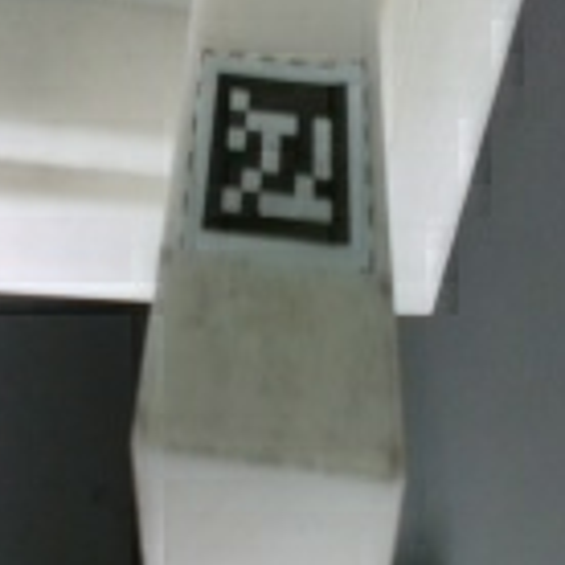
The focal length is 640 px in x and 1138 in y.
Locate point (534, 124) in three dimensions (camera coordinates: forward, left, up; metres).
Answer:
(0.185, -0.071, 0.025)

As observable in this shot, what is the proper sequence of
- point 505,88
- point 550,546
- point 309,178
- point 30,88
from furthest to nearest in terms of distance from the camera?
point 550,546 → point 505,88 → point 30,88 → point 309,178

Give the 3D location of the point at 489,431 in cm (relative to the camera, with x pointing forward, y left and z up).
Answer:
(25.5, -8.1, -3.3)

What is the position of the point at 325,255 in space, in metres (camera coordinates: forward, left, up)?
(0.088, -0.006, 0.002)

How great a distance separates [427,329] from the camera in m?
0.224

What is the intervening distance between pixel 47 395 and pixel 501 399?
16.7cm

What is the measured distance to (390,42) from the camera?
13.3cm

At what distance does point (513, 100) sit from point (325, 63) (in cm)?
9.5

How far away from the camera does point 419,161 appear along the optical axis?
0.147 meters

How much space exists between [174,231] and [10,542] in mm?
223

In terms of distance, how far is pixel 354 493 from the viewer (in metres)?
0.075

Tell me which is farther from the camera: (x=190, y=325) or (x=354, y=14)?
(x=354, y=14)

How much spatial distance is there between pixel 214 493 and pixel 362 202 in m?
0.032

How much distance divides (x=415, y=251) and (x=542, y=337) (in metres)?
0.093

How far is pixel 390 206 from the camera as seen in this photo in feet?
0.502

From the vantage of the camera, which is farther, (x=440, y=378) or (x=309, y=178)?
(x=440, y=378)

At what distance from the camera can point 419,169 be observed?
148 mm

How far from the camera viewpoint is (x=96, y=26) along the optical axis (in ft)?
0.503

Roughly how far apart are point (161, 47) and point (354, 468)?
0.321 feet

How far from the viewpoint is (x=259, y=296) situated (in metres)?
0.084

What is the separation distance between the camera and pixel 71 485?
0.257 m

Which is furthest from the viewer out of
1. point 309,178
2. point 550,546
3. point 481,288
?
point 550,546

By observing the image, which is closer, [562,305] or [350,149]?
[350,149]
